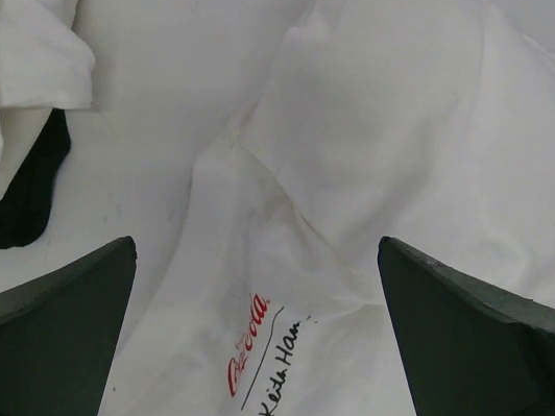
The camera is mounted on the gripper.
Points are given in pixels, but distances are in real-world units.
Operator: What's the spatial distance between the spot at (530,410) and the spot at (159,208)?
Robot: about 21.6 centimetres
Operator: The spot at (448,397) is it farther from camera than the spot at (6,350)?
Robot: yes
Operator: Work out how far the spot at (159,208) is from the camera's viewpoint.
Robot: about 24.9 centimetres
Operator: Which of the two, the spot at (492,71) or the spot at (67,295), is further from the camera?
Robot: the spot at (492,71)
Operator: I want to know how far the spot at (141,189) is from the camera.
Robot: about 25.3 centimetres
